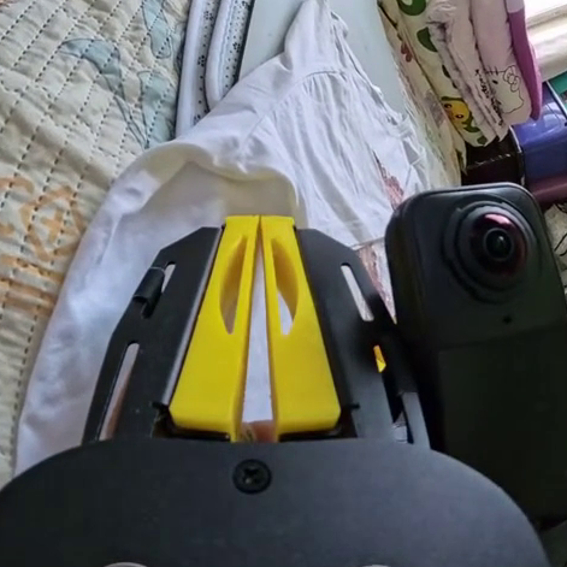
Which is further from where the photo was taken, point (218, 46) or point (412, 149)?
point (412, 149)

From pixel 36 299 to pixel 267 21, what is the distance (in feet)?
0.931

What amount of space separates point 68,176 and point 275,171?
0.348 feet

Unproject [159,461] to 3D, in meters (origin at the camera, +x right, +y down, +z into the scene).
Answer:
(-0.020, 0.032, 0.053)

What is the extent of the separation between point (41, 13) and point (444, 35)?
120.0 centimetres

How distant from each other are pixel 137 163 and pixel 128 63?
7.8 cm

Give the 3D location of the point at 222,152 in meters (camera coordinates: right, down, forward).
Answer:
(-0.032, -0.067, 0.163)

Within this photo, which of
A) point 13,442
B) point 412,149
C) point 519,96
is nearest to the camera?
point 13,442

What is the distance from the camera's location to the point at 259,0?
0.233 metres

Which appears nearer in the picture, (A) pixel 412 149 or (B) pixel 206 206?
(B) pixel 206 206

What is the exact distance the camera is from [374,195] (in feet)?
1.130

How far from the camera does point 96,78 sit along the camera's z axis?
0.453 feet

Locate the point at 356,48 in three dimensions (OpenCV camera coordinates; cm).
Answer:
(12.6, -36.6, 44.5)

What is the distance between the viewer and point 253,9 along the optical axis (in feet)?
0.740

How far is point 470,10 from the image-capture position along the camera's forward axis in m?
0.788

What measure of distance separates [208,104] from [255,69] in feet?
0.162

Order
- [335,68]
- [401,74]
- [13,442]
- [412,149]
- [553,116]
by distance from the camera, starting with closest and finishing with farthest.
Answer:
[13,442] → [335,68] → [412,149] → [401,74] → [553,116]

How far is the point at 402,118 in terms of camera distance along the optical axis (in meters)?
0.585

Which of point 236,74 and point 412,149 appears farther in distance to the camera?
point 412,149

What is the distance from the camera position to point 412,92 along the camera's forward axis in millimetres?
858

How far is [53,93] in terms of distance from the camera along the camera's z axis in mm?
117

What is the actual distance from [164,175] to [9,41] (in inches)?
4.29

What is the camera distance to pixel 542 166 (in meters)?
1.538
